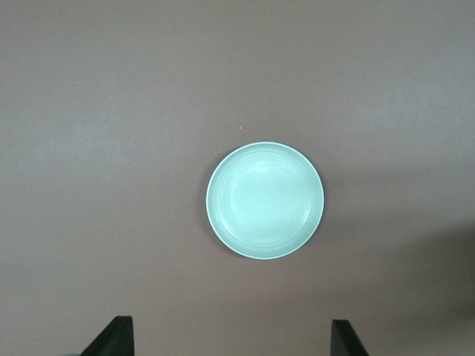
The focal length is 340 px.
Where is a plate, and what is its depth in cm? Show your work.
Pixel: (265, 194)
Edges: (223, 242), (306, 158)
Size in pixels = √((306 - 223)² + (242 - 158)²) = 118 px
Physical size ≈ 18.6 cm
Distance = focal length × physical size / size in pixels = 340 × 18.6 / 118 = 53.6 cm
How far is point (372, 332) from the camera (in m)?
0.58
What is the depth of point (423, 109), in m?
0.52
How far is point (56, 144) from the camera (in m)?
0.53
